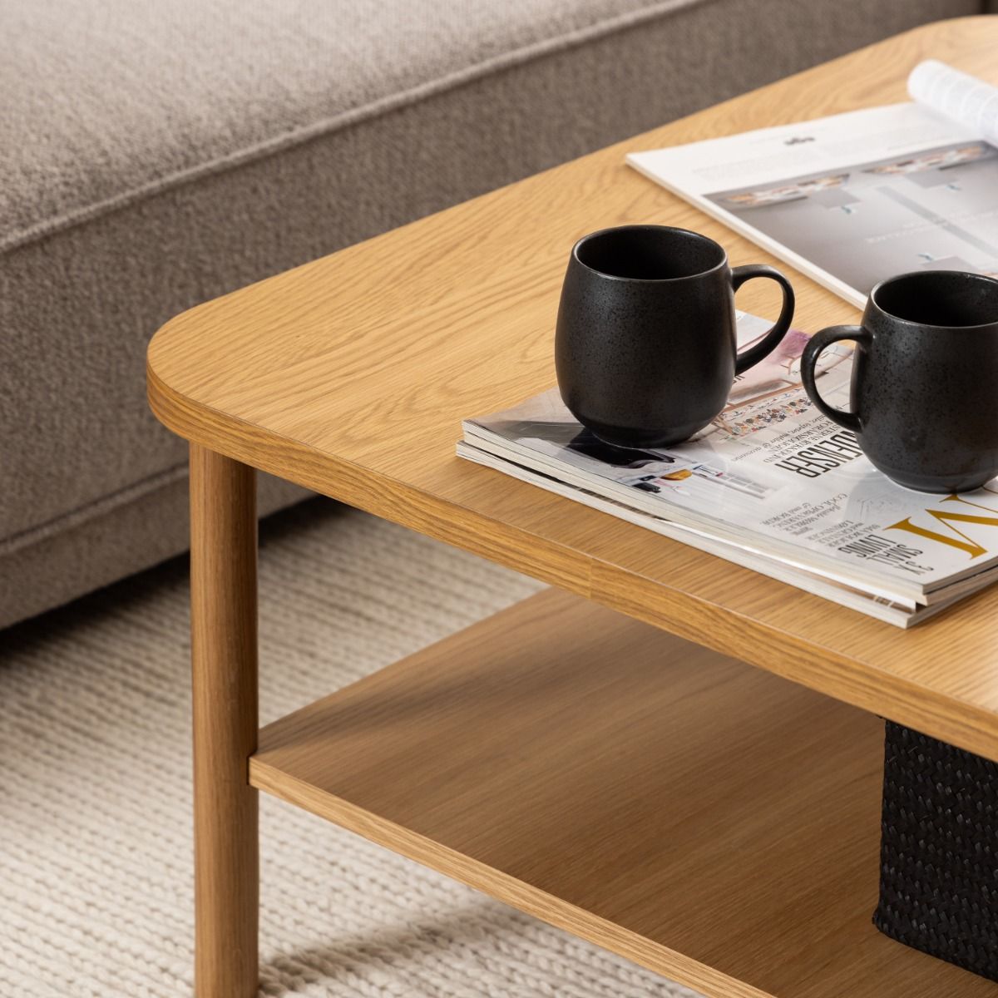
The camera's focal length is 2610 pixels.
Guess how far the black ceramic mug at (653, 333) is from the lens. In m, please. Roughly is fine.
Around 1.3 m.
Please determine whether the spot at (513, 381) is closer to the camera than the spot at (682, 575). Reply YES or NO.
NO.
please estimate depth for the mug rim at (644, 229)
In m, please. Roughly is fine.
Around 1.4 m.
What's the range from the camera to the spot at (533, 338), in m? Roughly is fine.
Around 1.5 m.
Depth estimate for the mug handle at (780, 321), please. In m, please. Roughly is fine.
Around 1.4 m.
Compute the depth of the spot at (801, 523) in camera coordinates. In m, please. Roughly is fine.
Around 1.3 m.
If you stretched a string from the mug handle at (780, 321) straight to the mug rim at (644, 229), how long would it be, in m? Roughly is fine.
Around 0.1 m.
